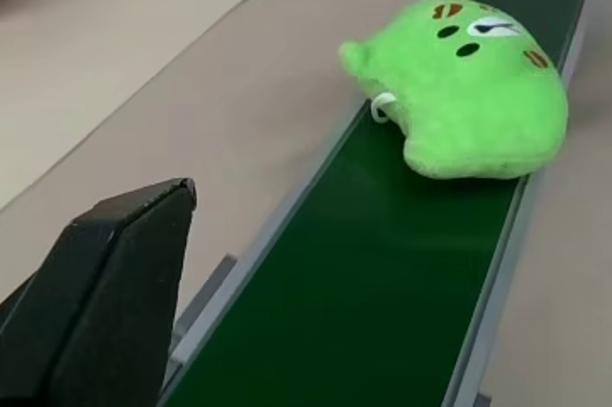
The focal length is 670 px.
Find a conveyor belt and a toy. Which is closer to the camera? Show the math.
Conveyor belt: at (375, 312), depth ≈ 20.2 cm
Toy: at (468, 90), depth ≈ 25.0 cm
Compare the depths: 20.2 < 25.0
Answer: conveyor belt
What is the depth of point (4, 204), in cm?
32.2
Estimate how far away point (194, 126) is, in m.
0.375
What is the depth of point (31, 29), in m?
0.410
